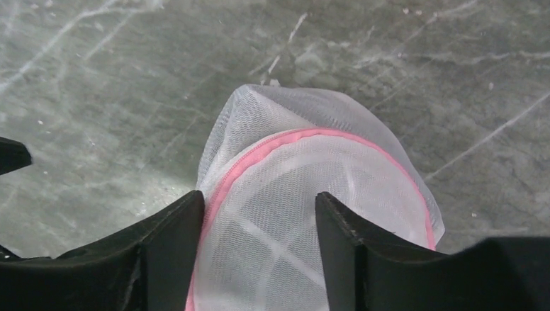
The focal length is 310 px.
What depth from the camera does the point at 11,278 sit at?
43 millimetres

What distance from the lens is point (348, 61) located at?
0.255 meters

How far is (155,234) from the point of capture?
90 mm

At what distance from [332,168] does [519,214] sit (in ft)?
0.700

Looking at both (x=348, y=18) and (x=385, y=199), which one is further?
(x=348, y=18)

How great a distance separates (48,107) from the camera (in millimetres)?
265

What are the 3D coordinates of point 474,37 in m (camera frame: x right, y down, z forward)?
(0.163, -0.096, 0.251)

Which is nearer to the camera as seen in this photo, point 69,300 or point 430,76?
point 69,300

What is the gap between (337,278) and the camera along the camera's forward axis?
0.103 meters

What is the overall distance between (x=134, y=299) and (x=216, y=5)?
24.3cm

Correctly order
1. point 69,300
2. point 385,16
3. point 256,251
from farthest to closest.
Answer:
point 385,16 → point 256,251 → point 69,300

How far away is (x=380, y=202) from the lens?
0.515 ft

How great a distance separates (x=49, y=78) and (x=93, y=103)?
0.045 m

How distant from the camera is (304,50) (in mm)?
256

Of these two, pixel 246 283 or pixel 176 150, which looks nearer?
pixel 246 283

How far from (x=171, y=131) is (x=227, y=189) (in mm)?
145

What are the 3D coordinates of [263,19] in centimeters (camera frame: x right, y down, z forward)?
(-1.0, -11.3, 25.5)

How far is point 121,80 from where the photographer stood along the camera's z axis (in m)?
0.262

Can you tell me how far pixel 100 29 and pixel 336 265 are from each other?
0.272 m

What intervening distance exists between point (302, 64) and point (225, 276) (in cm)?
18.2

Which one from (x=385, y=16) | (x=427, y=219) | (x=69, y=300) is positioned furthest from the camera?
(x=385, y=16)

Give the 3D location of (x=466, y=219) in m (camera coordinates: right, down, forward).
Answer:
(0.162, 0.055, 0.260)

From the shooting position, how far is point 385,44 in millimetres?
254
